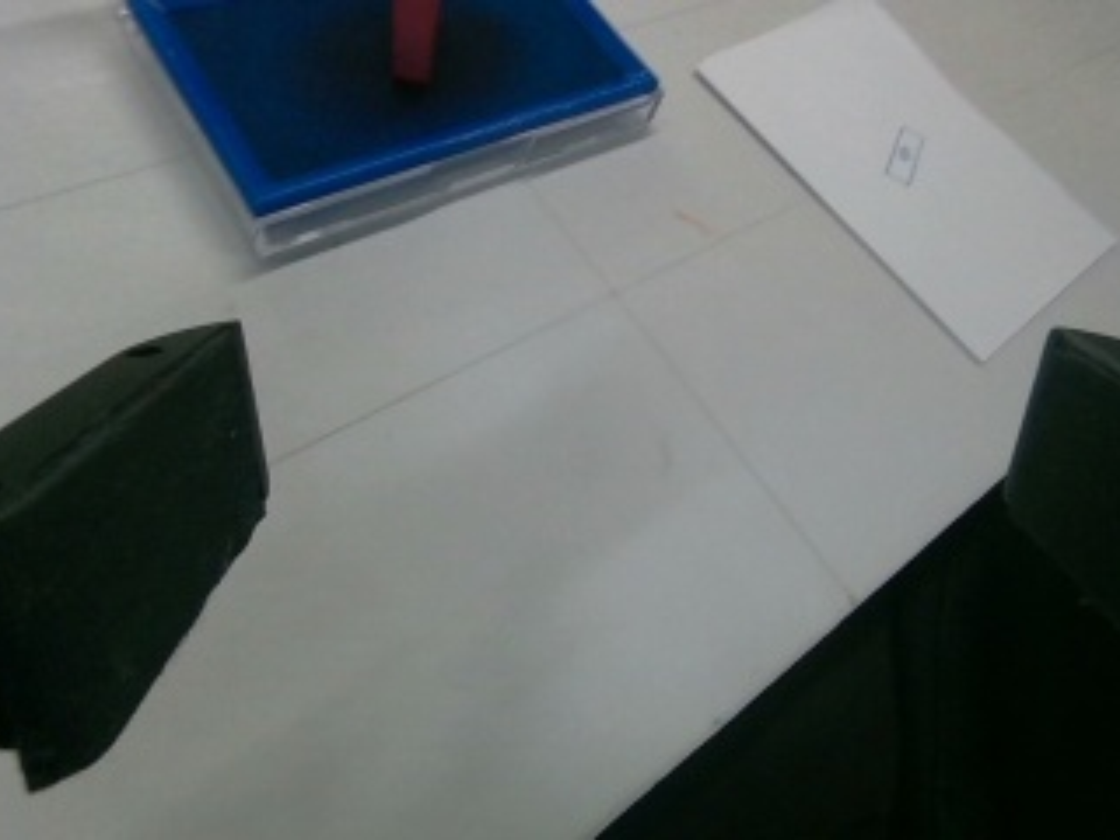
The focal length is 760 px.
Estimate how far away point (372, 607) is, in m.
0.167
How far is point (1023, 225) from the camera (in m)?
0.276
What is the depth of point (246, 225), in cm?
19.2
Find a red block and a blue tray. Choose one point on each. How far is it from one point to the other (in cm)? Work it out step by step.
Red block: at (418, 68), depth ≈ 21.4 cm
Blue tray: at (313, 127), depth ≈ 20.2 cm
Gap across the image ≈ 3.3 cm
Depth gap = 21.4 - 20.2 = 1.2 cm
Total distance = √(gap across the image² + depth gap²) = √(3.3² + 1.2²) = 3.5 cm
